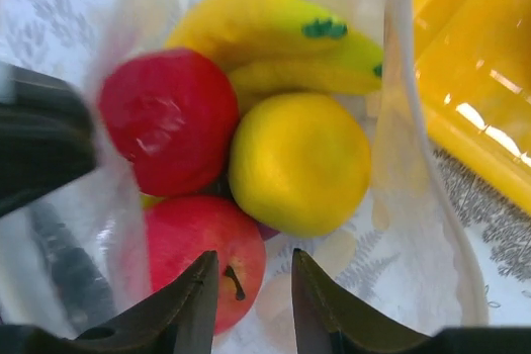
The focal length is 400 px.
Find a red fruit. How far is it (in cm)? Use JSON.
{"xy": [167, 104], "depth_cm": 18.0}
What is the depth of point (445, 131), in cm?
18.8
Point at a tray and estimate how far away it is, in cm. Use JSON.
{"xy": [499, 109], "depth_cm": 22.9}
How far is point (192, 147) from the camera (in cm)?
18.8
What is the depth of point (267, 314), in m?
0.309
